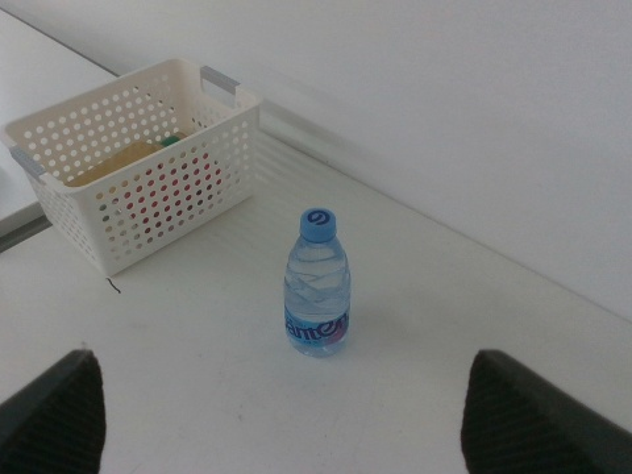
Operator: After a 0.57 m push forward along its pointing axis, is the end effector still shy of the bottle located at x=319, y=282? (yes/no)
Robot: no
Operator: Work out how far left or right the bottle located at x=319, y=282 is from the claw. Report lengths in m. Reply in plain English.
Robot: Roughly 0.050 m to the right for the bottle located at x=319, y=282.
